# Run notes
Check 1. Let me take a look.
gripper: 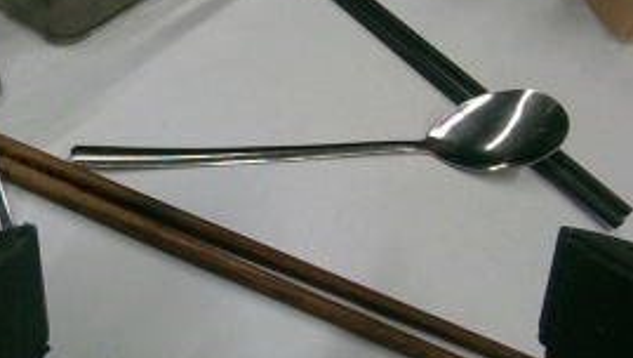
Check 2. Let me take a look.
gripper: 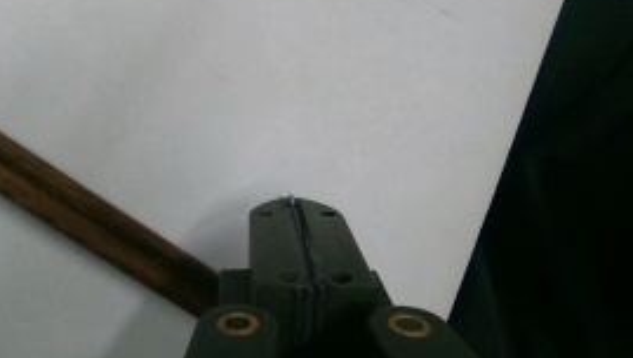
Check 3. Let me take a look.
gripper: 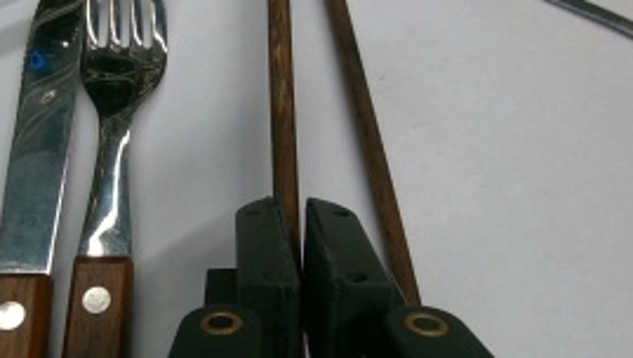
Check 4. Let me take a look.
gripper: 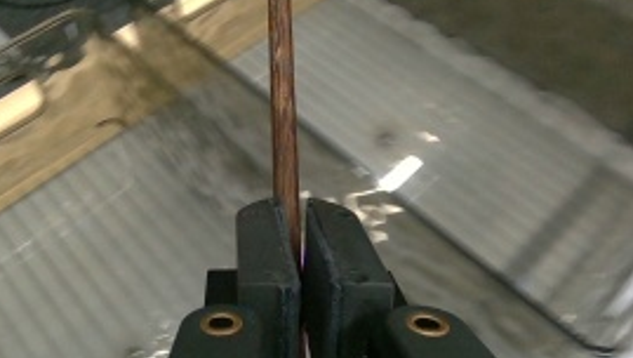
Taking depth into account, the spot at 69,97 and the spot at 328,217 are 21.3 cm apart.
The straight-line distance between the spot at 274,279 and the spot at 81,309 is 18.6 cm.
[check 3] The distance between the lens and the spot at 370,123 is 14.7 cm.
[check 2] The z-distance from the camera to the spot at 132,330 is 10.1 cm.
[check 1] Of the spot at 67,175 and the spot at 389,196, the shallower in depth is the spot at 67,175.
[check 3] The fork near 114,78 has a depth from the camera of 13.6 cm.
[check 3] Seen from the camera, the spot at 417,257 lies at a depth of 13.4 cm.
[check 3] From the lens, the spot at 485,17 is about 17.6 cm away.
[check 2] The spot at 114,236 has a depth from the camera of 10.6 cm.
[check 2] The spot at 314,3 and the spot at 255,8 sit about 1.7 cm from each other.
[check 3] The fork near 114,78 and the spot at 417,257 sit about 9.4 cm from each other.
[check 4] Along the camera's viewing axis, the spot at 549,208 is 28.4 cm out.
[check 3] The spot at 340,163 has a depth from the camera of 14.2 cm.
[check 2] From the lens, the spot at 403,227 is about 12.9 cm away.
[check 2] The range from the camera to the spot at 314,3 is 14.4 cm.
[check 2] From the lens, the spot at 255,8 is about 13.8 cm away.
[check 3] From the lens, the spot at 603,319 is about 13.6 cm away.
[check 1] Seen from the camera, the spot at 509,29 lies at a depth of 28.6 cm.
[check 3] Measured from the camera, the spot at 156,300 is 11.5 cm away.
